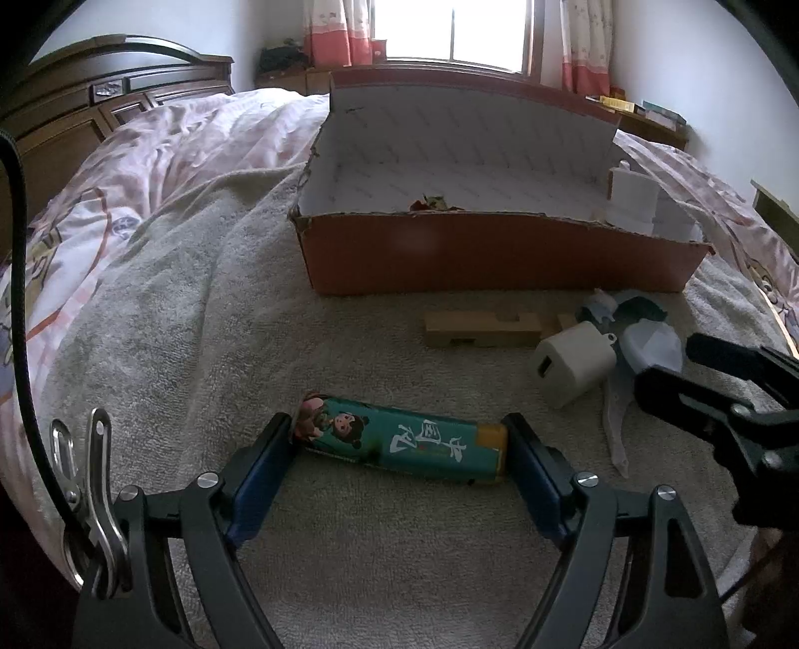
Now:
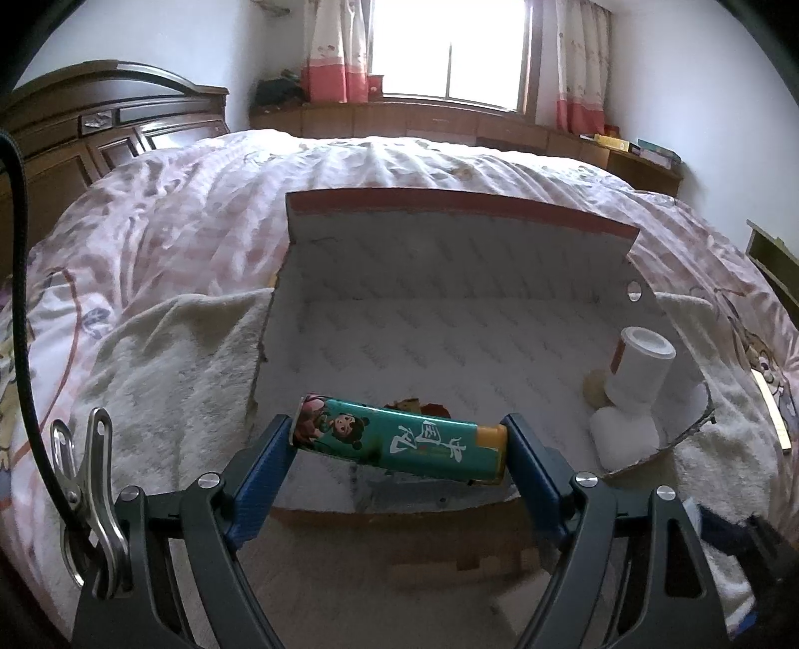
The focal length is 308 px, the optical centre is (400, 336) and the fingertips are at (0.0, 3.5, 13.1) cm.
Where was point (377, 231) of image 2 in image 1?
[401, 102]
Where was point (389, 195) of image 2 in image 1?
[412, 74]
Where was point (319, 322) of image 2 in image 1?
[351, 175]
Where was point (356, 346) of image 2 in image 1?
[385, 184]
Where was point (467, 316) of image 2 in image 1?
[478, 173]
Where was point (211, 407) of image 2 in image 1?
[251, 231]
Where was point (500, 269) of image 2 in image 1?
[505, 140]
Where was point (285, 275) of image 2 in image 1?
[323, 140]
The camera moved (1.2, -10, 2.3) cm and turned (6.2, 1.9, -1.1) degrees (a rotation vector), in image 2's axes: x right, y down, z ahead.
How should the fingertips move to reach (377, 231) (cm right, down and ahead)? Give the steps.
In image 1: (401, 102)
Lens distortion: too large to triangulate
Depth ≈ 19.3 cm
Right of the camera ≈ -1.5 cm
Down from the camera ≈ -6.9 cm
Offset = (right, down, depth) − fingertips = (-1.5, -6.9, 19.3) − (0.0, 3.5, 13.1) = (-1.5, -10.4, 6.2) cm
Between the fingers? no
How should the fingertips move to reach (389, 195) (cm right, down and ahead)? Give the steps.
In image 1: (412, 74)
Lens distortion: too large to triangulate
Depth ≈ 17.5 cm
Right of the camera ≈ -0.6 cm
Down from the camera ≈ -8.6 cm
Offset = (right, down, depth) − fingertips = (-0.6, -8.6, 17.5) − (0.0, 3.5, 13.1) = (-0.6, -12.1, 4.4) cm
Between the fingers? no
